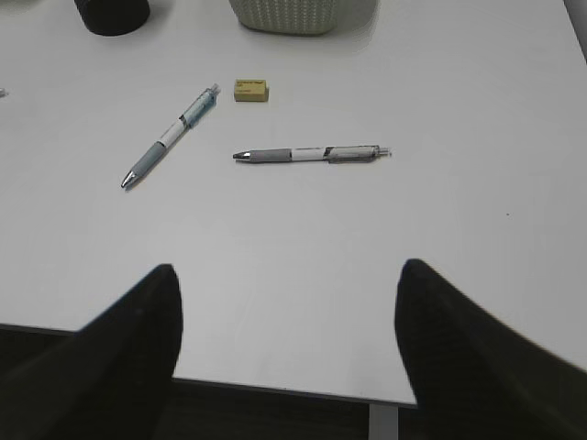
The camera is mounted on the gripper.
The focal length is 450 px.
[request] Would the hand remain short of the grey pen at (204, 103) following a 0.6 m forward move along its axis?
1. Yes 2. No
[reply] 2
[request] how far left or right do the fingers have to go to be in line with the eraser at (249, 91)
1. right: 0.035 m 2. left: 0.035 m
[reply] 2
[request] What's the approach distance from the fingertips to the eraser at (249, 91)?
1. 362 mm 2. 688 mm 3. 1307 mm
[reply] 1
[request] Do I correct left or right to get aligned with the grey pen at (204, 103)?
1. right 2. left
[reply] 2
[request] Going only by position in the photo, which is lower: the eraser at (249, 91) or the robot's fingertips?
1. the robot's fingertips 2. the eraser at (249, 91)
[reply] 1
